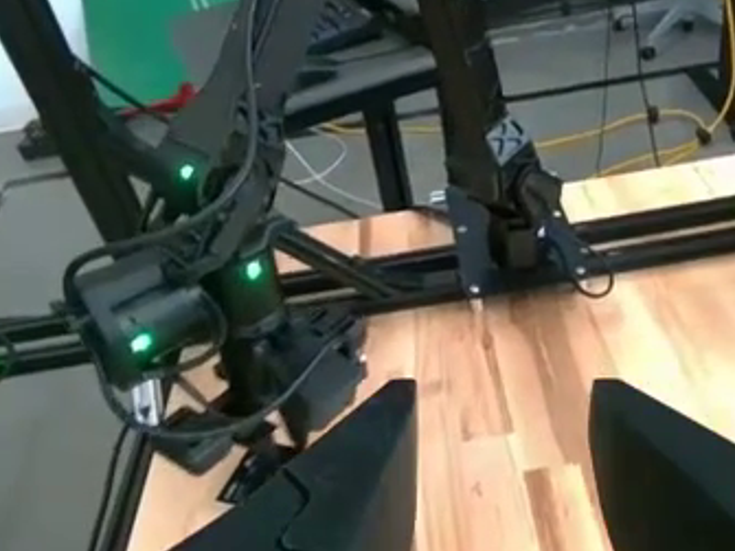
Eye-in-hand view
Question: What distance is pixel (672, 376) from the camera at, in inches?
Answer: It's about 23.0 inches away.

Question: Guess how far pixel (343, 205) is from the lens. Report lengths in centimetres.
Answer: Maybe 245.7 centimetres.

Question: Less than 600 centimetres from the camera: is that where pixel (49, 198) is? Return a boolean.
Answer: true

